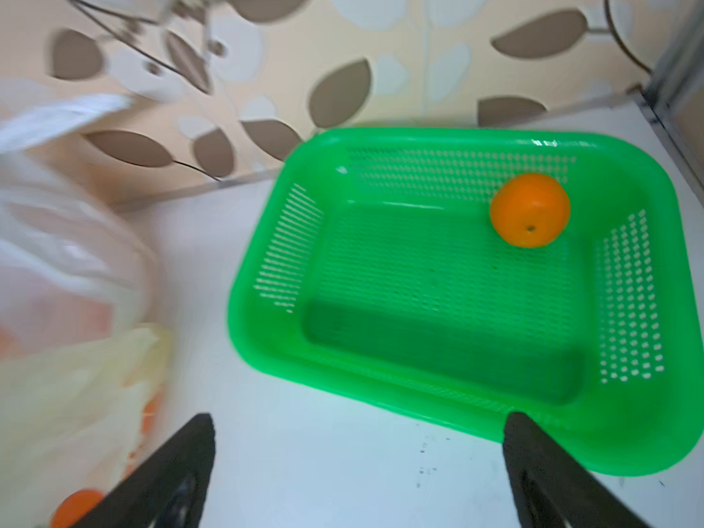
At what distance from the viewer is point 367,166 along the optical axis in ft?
1.314

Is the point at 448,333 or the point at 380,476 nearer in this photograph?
the point at 380,476

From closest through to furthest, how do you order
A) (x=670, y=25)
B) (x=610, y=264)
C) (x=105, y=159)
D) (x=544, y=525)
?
(x=544, y=525) → (x=610, y=264) → (x=670, y=25) → (x=105, y=159)

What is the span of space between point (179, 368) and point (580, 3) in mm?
627

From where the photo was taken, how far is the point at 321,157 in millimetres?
401

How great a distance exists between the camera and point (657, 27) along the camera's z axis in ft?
1.216

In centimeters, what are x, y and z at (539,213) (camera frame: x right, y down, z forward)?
(18.9, -4.8, 32.1)

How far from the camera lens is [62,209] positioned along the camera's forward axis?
382 millimetres

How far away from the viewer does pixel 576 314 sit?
32.6cm

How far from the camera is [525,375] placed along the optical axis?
31.5 centimetres

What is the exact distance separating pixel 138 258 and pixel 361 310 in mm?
307

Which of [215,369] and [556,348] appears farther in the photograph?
[215,369]

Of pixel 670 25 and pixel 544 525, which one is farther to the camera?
pixel 670 25

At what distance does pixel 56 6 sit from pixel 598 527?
539mm

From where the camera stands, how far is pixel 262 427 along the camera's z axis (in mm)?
364

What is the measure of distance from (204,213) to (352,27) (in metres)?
0.341

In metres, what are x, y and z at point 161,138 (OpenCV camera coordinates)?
(-0.285, -0.176, 0.477)

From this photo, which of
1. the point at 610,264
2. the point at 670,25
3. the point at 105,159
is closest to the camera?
the point at 610,264

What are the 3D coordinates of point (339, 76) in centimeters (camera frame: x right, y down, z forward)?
(-1.5, -22.7, 40.9)

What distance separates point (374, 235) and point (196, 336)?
0.879ft

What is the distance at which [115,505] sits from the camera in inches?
2.58

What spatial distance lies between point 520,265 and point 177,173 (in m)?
0.533

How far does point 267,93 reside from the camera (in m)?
0.424
